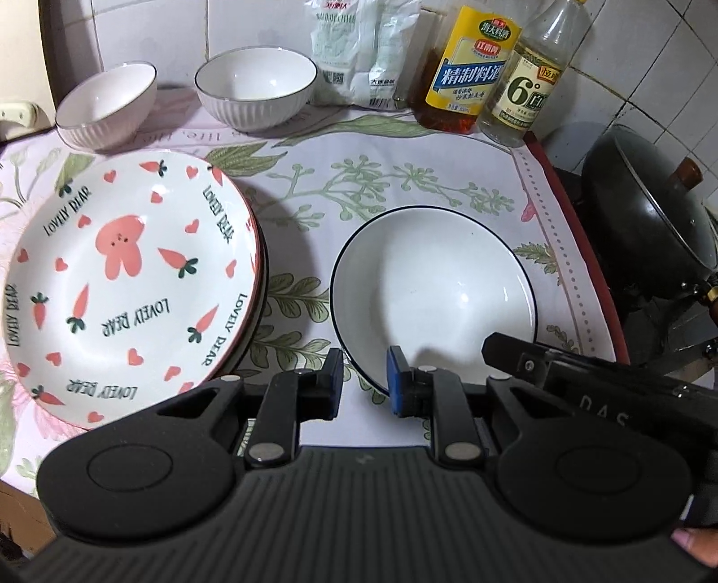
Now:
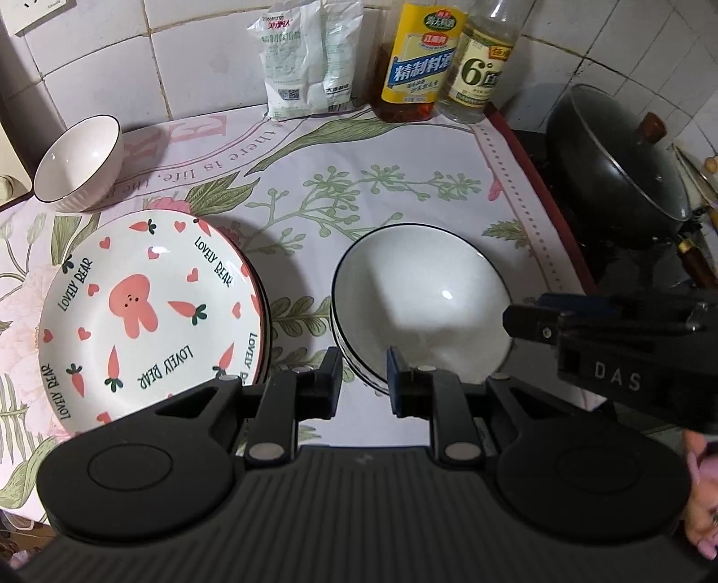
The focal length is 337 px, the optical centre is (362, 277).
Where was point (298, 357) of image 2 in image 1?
[289, 341]
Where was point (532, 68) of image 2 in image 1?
[576, 103]
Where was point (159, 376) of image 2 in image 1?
[127, 325]
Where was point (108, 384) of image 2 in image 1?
[70, 323]
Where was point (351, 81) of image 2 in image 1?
[397, 78]
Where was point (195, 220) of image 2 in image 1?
[210, 167]
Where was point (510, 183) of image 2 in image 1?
[543, 209]
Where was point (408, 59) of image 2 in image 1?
[458, 63]
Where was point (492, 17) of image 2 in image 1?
[545, 38]
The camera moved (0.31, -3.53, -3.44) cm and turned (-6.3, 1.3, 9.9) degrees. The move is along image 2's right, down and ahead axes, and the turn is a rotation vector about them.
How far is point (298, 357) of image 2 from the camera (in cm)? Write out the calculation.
In image 1: (289, 341)
Lens distortion: small
With the camera's turn undone = (289, 341) rotated by (6.3, -1.3, -9.9) degrees = (291, 316)
Disparity in y = 316 - 357 = -41 px
Pixels from centre = 316 - 277 = 39 px
Depth = (focal length * move down - pixels from centre * move ahead) / disparity = (337 * (-3.53) - 39 * (-3.44)) / (-41) = (-1189.61 - (-134.16)) / (-41) = -1055.45 / (-41) = 25.7 cm
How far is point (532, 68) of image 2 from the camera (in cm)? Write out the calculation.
In image 1: (576, 103)
Lens distortion: too large to triangulate
Depth ~ 38.3 cm
